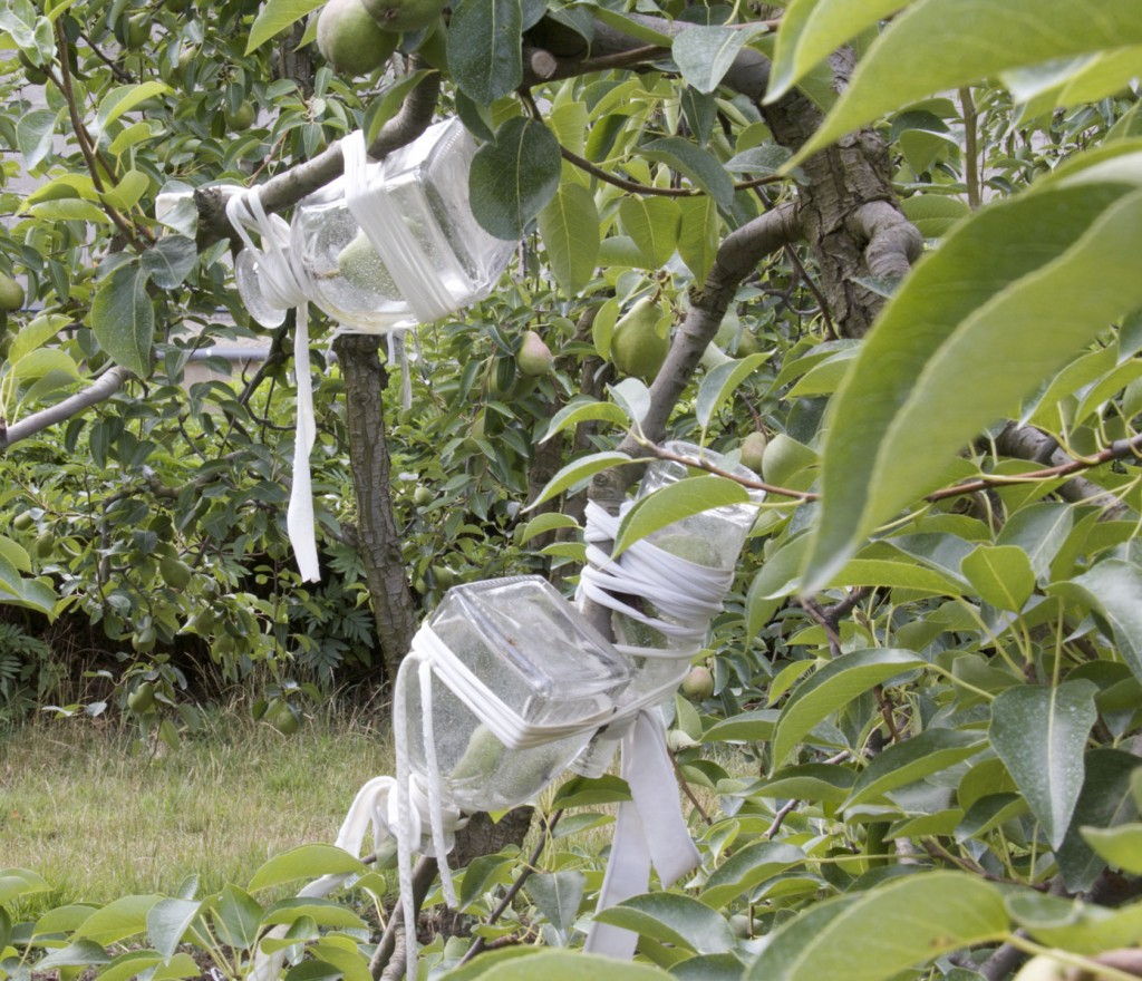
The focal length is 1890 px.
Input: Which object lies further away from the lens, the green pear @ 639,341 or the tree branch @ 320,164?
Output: The green pear
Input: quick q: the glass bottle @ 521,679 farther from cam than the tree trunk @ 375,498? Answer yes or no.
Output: No
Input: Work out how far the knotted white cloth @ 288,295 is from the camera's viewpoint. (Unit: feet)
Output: 4.5 ft
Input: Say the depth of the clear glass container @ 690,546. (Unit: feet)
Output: 4.1 ft
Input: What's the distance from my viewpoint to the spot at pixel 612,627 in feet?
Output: 4.2 ft
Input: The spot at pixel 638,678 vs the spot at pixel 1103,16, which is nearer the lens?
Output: The spot at pixel 1103,16
